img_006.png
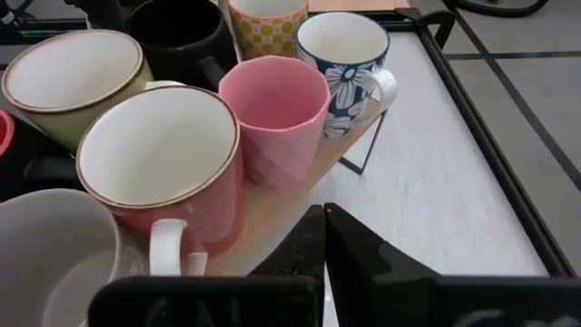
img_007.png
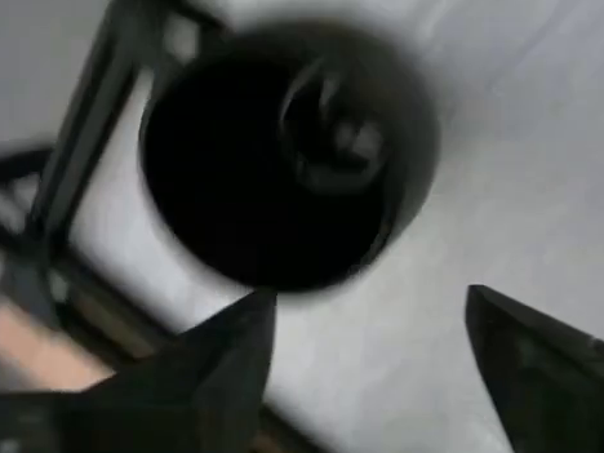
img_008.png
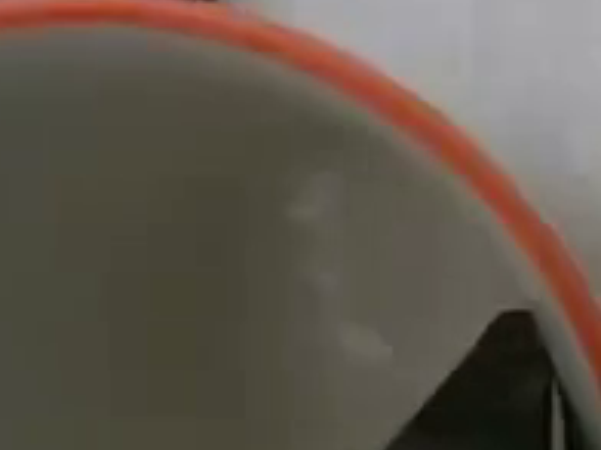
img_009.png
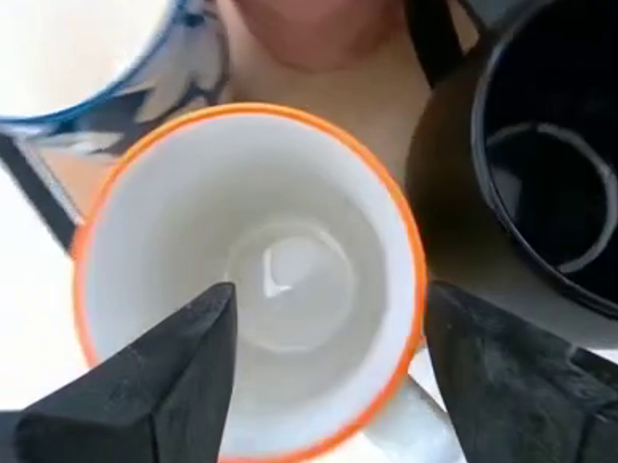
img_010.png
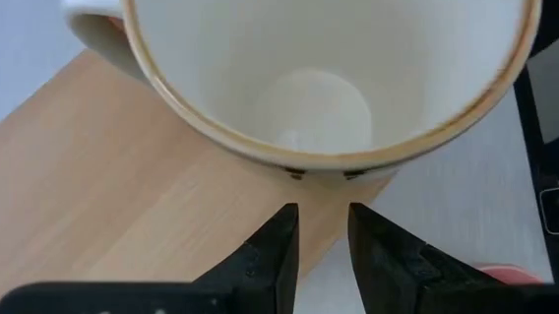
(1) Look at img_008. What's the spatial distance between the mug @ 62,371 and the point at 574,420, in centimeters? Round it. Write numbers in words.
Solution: Seven centimetres
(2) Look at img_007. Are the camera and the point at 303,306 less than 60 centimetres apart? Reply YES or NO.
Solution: YES
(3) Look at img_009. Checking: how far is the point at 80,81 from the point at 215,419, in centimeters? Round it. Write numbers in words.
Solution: Ten centimetres
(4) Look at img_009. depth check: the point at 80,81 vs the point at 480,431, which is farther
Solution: The point at 80,81
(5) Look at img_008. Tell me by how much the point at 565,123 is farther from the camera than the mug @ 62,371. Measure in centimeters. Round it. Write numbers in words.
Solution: Three centimetres
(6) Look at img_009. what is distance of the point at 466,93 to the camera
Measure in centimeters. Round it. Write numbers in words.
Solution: Twelve centimetres
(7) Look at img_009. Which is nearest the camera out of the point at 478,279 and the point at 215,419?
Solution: The point at 215,419
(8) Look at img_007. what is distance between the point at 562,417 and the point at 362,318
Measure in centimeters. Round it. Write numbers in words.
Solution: Twenty-one centimetres
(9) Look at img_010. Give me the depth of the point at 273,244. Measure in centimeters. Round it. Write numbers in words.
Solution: Seven centimetres
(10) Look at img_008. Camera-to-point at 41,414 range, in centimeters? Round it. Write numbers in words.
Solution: Fourteen centimetres
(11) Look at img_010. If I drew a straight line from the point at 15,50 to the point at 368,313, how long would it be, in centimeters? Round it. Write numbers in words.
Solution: Forty-eight centimetres
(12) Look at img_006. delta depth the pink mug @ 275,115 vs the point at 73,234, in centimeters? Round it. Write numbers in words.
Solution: Six centimetres
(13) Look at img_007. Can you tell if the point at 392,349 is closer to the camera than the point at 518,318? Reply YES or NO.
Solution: NO
